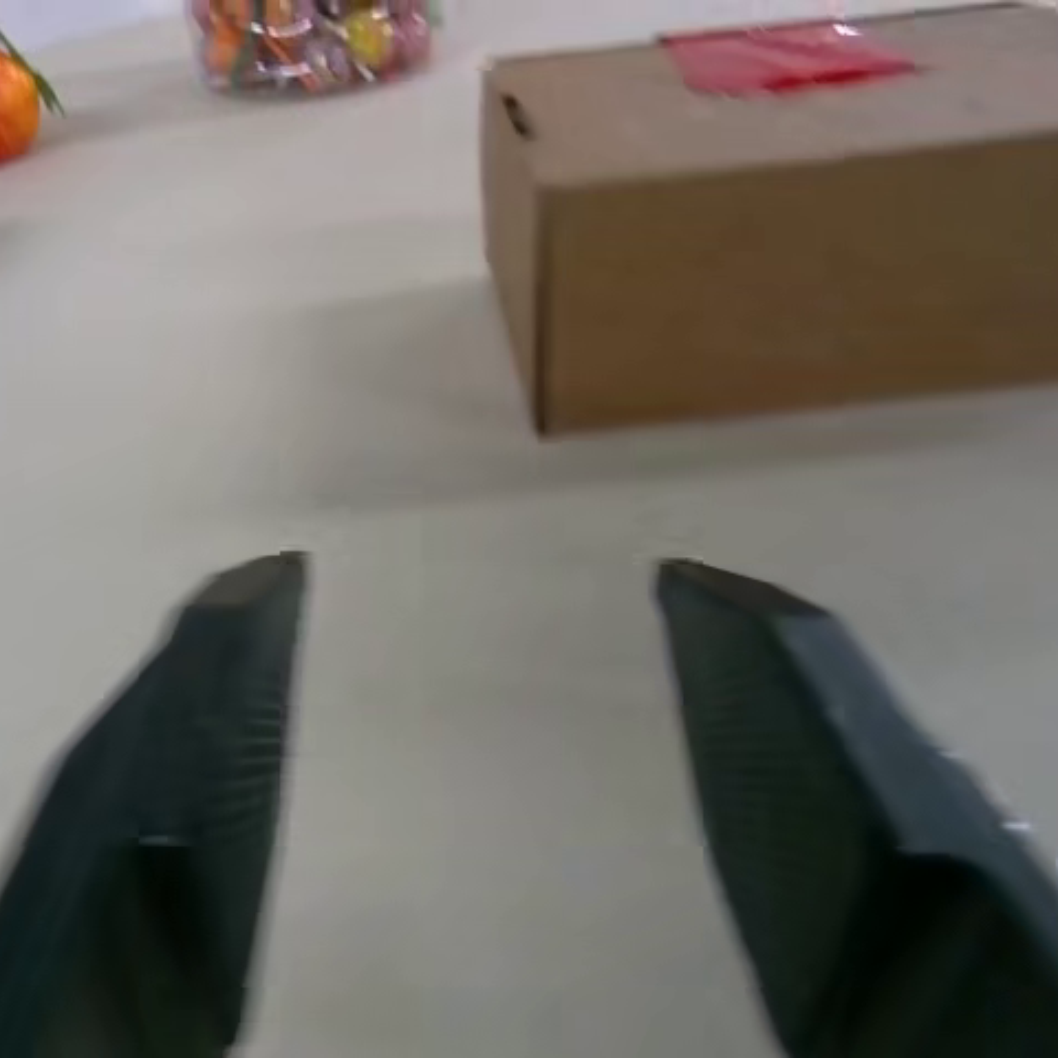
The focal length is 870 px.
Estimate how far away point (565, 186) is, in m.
0.175
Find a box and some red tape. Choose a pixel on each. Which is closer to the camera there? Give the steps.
Box: pixel (818, 245), depth ≈ 18.3 cm
Red tape: pixel (785, 58), depth ≈ 21.6 cm
Compare the depths: 18.3 < 21.6
Closer: box
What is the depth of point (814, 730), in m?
0.064
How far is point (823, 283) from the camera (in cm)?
18.9
